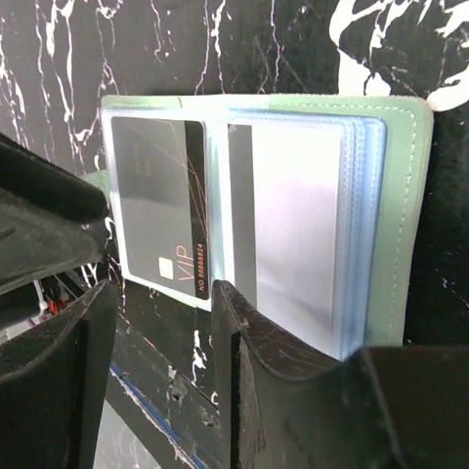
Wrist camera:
If this image were mirrored top-to-bottom, would the pale credit card located at (x=286, y=220) then be to the right or left of the dark credit card located at (x=159, y=195)?
Answer:
right
If the pale credit card located at (x=286, y=220) started tipping sideways toward the dark credit card located at (x=159, y=195), which side of the pale credit card located at (x=286, y=220), left or right as the camera sees it, would need a brace?
Answer:
left
